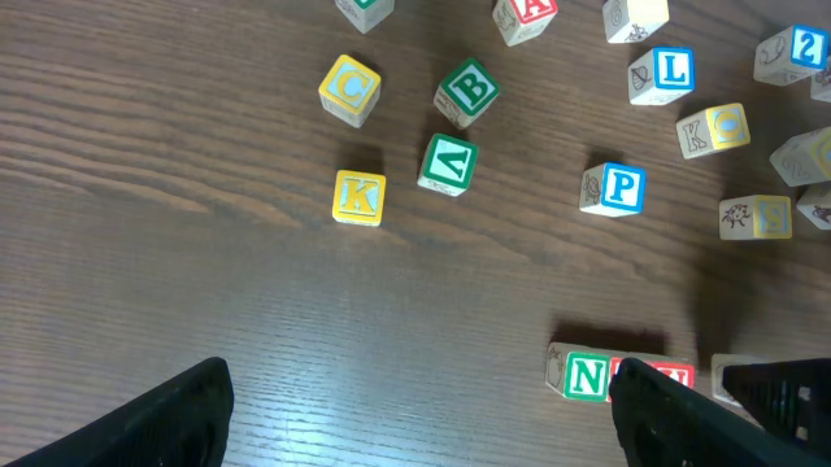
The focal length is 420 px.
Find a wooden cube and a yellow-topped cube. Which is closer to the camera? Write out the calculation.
Wooden cube: pixel (714, 130), depth ≈ 29.1 cm
Yellow-topped cube: pixel (359, 187), depth ≈ 26.0 cm
Depths: 26.0 < 29.1
Closer to the camera: yellow-topped cube
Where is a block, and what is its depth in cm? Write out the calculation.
Position in the image: (351, 86)
Edge pixels: (335, 115), (365, 67)
Size in pixels = √((365 − 335)² + (115 − 67)²) = 57 px
Actual size ≈ 3.7 cm
Distance from the camera = focal length × actual size / size in pixels = 420 × 3.7 / 57 = 27.3 cm
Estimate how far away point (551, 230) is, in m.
0.30
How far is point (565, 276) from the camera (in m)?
0.30
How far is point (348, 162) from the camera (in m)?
0.29
